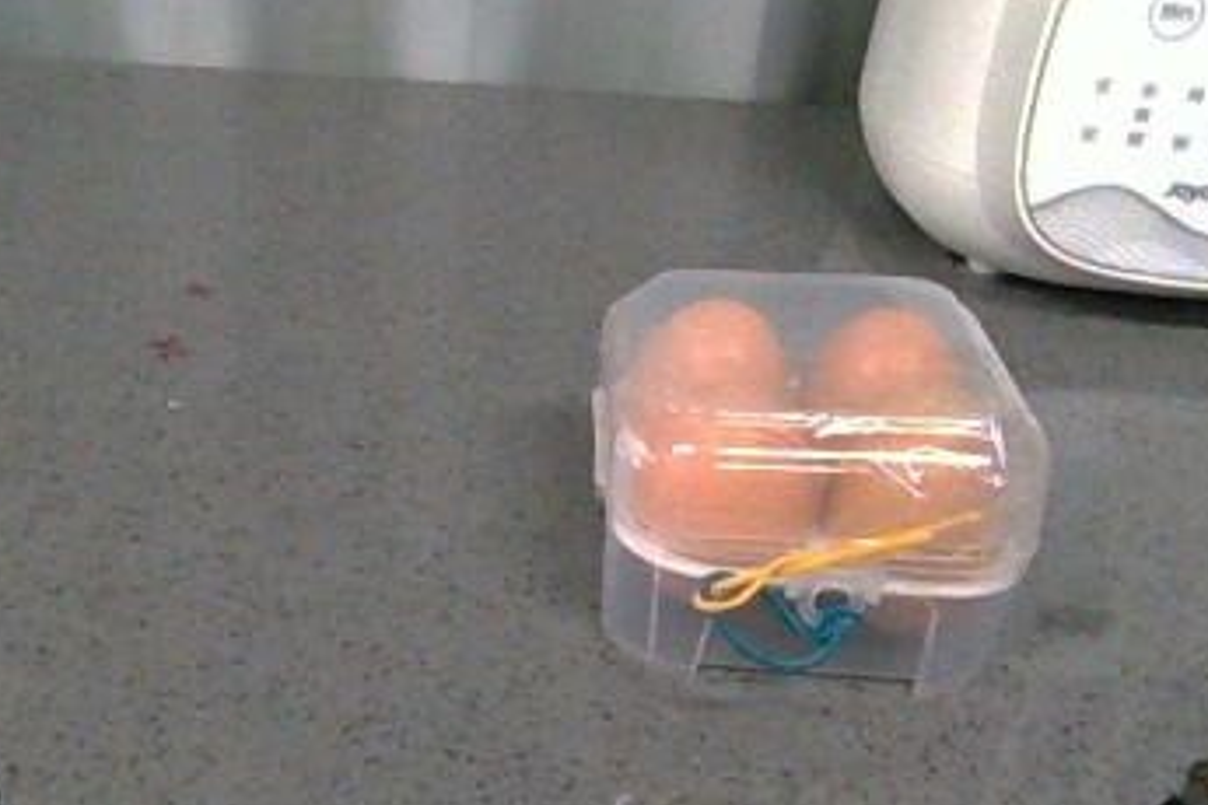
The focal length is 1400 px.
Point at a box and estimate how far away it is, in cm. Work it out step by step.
Location: (817, 442)
Edge pixels: (597, 473), (1045, 489)
Size in the image = sqrt((1045 - 597)^2 + (489 - 473)^2) = 448 px
Actual size: about 10.0 cm
Distance = focal length * actual size / size in the image = 1400 * 10.0 / 448 = 31.2 cm
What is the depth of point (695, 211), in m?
0.604
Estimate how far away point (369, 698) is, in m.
0.320
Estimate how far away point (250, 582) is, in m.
0.356
